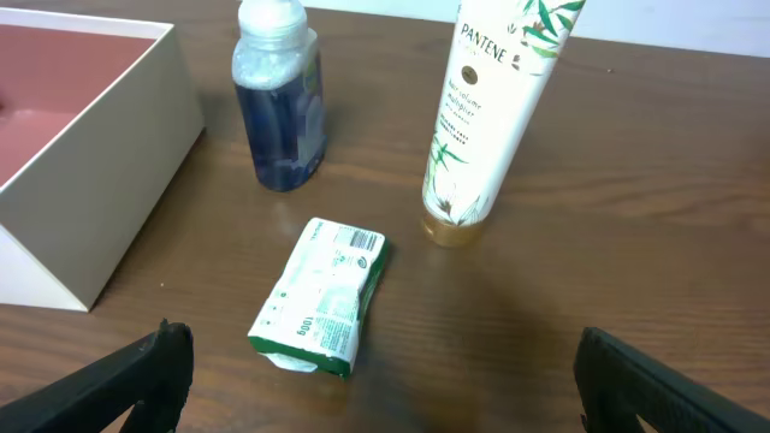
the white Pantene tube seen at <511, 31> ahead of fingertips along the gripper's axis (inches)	4.4
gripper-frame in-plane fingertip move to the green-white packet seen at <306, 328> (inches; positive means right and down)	-1.5, 2.5
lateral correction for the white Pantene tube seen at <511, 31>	right
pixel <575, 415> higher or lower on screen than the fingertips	lower
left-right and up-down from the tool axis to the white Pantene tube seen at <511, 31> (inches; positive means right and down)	2.2, -2.9
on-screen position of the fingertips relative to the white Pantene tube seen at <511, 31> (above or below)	below
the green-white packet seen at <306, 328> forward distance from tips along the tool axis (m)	0.083
